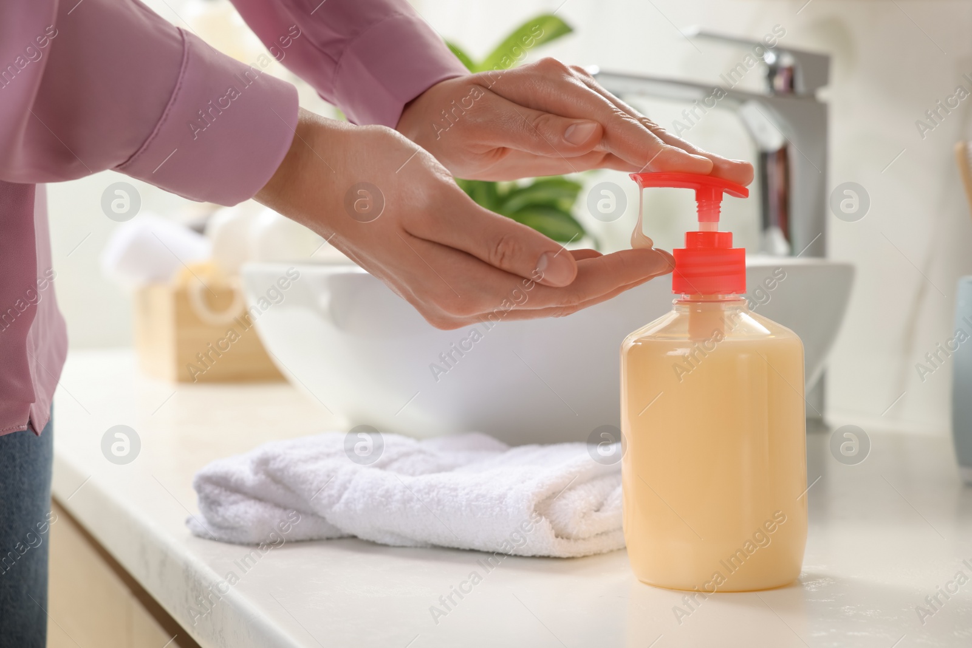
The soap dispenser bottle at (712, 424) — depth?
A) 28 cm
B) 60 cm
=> B)
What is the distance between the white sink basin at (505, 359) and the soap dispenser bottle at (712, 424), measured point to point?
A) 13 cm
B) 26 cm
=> B)
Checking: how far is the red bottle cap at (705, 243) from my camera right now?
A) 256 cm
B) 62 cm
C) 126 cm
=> B)
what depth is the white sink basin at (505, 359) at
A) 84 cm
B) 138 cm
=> A)
